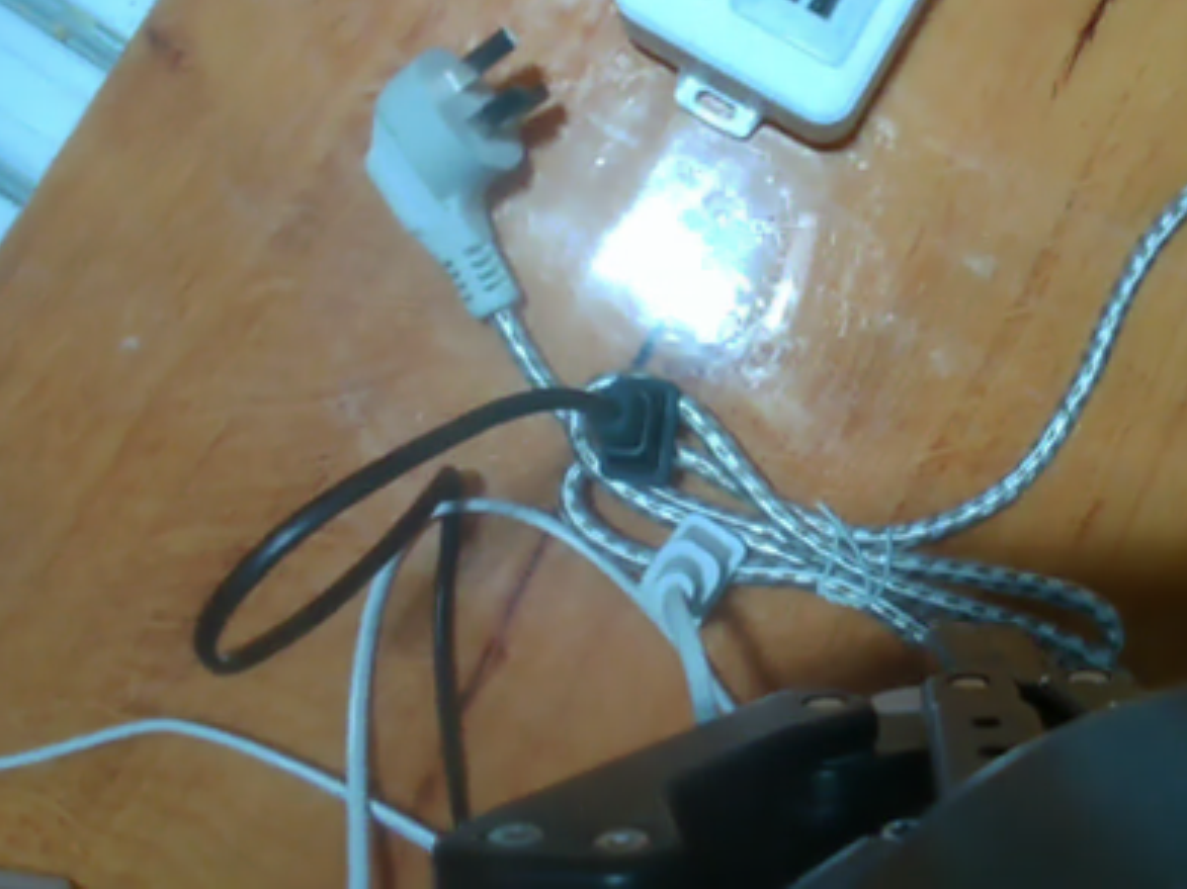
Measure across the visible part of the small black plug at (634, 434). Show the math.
Physical size ≈ 2.8 cm
Edge pixels: (634, 377), (634, 483)
Size in pixels = 483 - 377 = 106 px
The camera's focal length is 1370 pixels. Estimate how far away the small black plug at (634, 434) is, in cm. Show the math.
Distance = focal length * physical size / size in pixels = 1370 * 2.8 / 106 = 36.2 cm
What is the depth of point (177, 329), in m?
0.379
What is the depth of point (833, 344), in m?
0.375
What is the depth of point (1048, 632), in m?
0.353
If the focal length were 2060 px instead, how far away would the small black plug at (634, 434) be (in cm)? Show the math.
Distance = focal length * physical size / size in pixels = 2060 * 2.8 / 106 = 54.4 cm
